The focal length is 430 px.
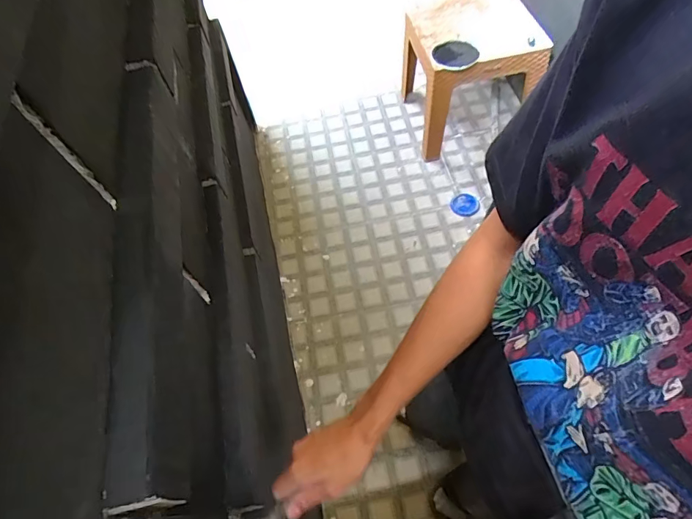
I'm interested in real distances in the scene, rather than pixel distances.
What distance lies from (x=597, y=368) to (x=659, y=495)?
2.81 inches

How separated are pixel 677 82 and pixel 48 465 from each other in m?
0.474

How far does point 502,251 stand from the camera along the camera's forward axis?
0.420 m

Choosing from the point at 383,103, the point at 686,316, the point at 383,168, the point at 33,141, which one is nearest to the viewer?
the point at 686,316

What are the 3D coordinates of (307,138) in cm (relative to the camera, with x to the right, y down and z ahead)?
(-19.3, -60.4, 217.4)

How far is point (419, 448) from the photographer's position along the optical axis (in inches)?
52.48

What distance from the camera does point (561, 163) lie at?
27.7cm

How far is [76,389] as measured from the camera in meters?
0.381

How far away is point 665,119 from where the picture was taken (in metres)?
0.197

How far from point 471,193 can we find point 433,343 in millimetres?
1552

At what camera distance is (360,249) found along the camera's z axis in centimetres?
178.1

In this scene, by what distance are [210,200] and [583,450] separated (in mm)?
827

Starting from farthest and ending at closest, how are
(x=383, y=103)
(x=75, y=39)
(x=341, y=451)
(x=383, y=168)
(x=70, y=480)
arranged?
(x=383, y=103)
(x=383, y=168)
(x=75, y=39)
(x=341, y=451)
(x=70, y=480)

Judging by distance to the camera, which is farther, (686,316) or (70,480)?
(70,480)

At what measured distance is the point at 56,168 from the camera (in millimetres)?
424

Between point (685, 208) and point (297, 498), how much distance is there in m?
0.467

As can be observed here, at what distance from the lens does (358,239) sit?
181.4 centimetres

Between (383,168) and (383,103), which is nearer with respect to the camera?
(383,168)

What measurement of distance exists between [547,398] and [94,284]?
41.5 cm

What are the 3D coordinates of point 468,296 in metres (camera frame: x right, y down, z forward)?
(0.124, 0.038, 0.441)

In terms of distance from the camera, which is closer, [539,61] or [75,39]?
[75,39]

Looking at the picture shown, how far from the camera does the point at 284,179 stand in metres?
1.983

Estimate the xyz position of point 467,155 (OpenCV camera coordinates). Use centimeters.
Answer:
(56.6, -48.7, 202.4)
